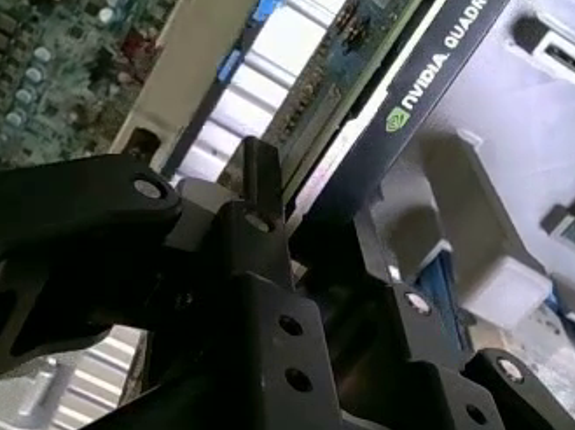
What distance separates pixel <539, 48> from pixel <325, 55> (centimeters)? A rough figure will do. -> About 22 cm.
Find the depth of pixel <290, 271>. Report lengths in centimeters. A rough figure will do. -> The camera is 11 cm from pixel <290, 271>.
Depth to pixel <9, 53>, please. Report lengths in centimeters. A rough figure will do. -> 35 cm.
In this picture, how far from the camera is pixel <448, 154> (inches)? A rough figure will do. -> Depth: 15 in.
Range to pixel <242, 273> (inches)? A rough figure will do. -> The depth is 4 in.
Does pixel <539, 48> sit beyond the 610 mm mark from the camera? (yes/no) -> no
